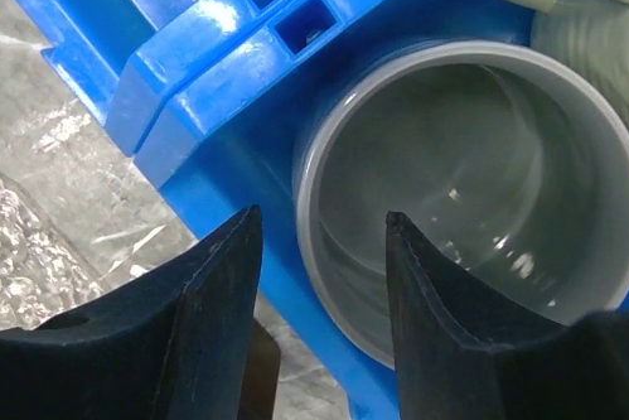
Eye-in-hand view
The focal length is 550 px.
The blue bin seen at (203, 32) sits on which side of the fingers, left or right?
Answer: Left
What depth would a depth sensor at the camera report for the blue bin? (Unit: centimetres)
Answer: 11 cm
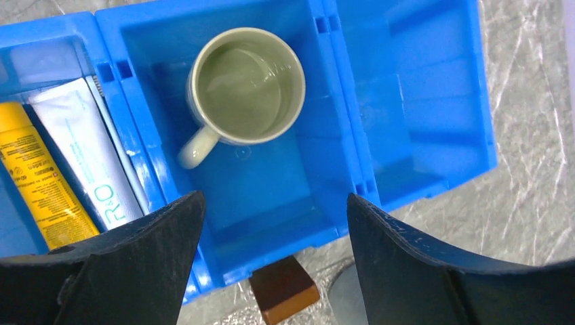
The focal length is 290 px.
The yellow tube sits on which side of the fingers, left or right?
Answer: Left
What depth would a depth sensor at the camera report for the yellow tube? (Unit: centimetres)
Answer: 26 cm
